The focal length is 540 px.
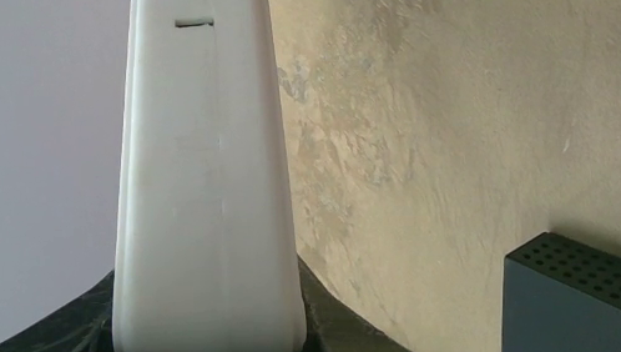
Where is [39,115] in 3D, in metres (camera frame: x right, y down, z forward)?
(-0.268, -0.060, 0.501)

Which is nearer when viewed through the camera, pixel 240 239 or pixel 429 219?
pixel 240 239

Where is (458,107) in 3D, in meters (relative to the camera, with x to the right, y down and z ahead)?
(0.060, -0.028, 0.229)

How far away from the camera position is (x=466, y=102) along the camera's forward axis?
224 mm

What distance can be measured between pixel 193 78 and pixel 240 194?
0.026 meters

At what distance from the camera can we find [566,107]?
190 mm

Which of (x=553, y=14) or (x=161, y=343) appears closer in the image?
(x=161, y=343)

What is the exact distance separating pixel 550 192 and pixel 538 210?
10 millimetres

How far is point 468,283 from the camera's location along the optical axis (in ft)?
0.856

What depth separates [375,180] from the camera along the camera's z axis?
0.959 ft

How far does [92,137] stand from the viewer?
0.540 m

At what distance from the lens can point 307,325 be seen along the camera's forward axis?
92mm

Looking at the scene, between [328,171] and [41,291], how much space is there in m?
0.398

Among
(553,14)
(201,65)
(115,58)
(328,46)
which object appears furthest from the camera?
(115,58)

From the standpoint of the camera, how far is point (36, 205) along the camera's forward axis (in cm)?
52.4

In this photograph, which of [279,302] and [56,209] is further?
[56,209]

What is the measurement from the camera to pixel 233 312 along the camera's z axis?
86 millimetres

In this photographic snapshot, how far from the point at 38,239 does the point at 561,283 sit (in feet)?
1.671

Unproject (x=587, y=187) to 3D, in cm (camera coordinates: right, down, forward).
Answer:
(9.4, 0.4, 19.4)

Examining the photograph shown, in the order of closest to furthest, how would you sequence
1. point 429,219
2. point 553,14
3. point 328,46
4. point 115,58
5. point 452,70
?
point 553,14
point 452,70
point 429,219
point 328,46
point 115,58

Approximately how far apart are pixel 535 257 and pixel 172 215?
0.491ft

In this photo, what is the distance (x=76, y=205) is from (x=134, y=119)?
50.2cm

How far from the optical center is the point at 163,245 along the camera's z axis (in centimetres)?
8.9
